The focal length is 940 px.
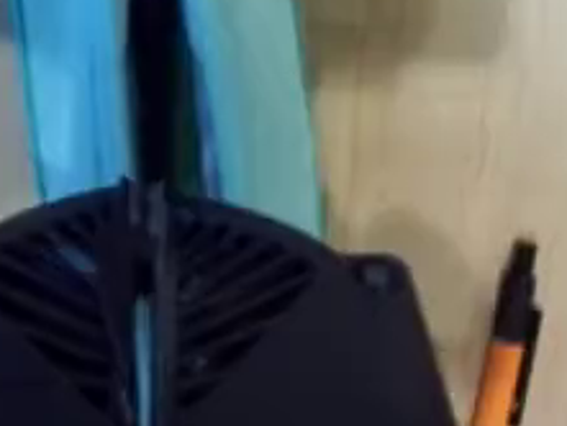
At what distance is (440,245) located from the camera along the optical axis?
1.073 ft

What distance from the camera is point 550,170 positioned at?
32.6 cm

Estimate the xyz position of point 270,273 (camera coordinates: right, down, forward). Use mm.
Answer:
(-3, 10, 163)

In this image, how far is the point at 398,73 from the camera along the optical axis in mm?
312

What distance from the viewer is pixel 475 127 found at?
1.047 ft

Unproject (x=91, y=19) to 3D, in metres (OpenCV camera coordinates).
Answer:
(-0.046, -0.046, 0.219)

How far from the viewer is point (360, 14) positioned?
0.306 m

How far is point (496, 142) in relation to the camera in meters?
0.321

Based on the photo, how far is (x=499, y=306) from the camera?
332mm

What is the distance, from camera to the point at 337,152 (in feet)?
1.034

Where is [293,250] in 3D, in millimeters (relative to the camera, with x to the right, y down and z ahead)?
(1, 6, 167)

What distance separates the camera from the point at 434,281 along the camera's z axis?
0.330 metres
